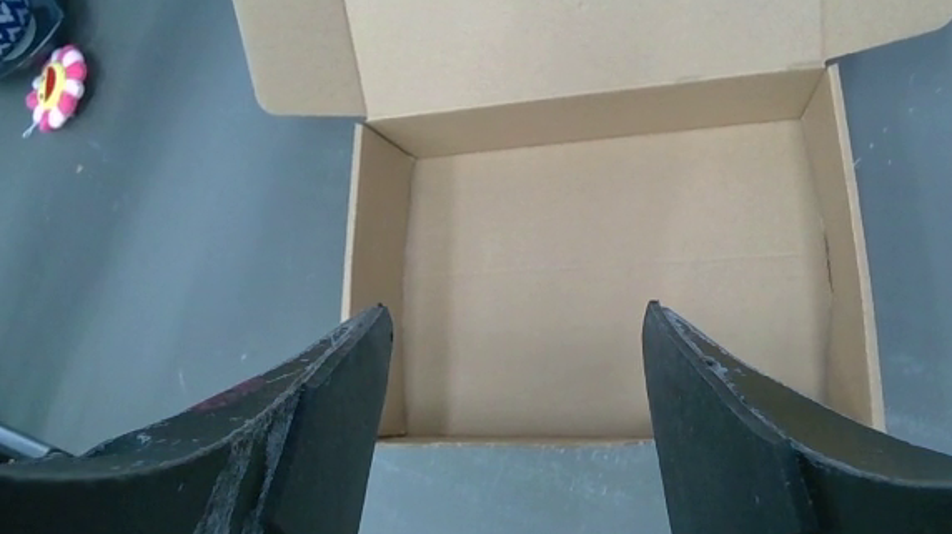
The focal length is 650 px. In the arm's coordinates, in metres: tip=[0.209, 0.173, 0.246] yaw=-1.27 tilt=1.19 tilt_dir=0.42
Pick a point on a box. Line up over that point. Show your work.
Box: pixel (578, 30)
Where the gripper would land: (636, 386)
Error right in the picture ≈ -0.013 m
Error up in the picture ≈ 0.175 m
Picture right, in the arm's axes = (cos(yaw), sin(yaw)) = (cos(-1.27), sin(-1.27)) = (0.296, -0.955)
Picture up, in the arm's axes = (-sin(yaw), cos(yaw)) = (0.955, 0.296)
Move = error right * picture right + error up * picture up = -0.013 * (0.296, -0.955) + 0.175 * (0.955, 0.296) = (0.163, 0.064) m
New position = tip + move = (0.209, 0.173) + (0.163, 0.064) = (0.372, 0.237) m
Length of the move = sqrt(0.163^2 + 0.064^2) = 0.175 m
Lined up before the move (within 0.02 m)? 0.175 >= 0.02, so no
